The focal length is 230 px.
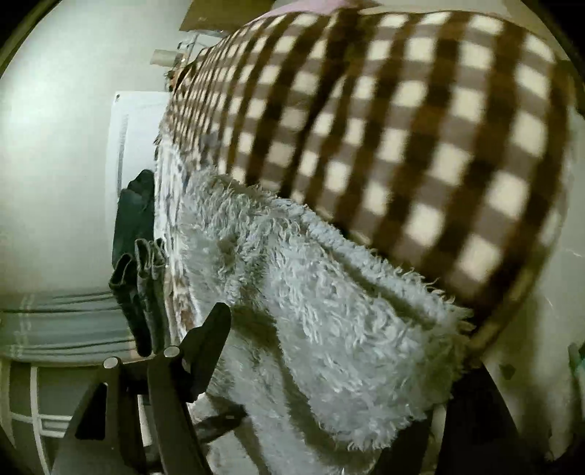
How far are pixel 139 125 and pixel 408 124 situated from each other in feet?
6.299

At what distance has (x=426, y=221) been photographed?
0.067 m

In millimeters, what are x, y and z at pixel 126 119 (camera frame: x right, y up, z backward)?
(-1265, 999, -1163)

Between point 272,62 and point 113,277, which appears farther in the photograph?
point 113,277

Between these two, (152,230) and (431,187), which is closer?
(431,187)

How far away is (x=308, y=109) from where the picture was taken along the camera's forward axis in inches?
3.88

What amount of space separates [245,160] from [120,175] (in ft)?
6.262

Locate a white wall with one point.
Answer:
[55,164]

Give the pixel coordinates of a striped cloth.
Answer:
(62, 325)

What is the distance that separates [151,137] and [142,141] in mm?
84

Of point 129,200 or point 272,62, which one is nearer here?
point 272,62

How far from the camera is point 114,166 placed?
130.7 centimetres

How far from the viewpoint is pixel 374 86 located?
0.239 ft

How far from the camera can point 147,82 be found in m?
1.127

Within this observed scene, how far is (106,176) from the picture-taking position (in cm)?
130.8

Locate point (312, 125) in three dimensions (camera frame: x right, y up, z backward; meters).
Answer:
(0.010, 0.061, -0.099)

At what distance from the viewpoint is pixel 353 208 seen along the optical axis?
0.088 metres

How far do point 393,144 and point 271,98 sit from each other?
8.4cm

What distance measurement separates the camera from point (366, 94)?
7.6 cm
